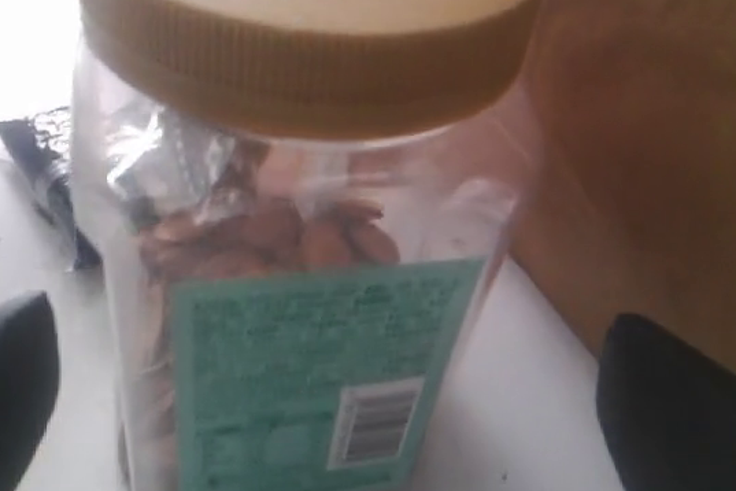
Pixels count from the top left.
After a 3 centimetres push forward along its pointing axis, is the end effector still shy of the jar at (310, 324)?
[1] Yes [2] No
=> [2] No
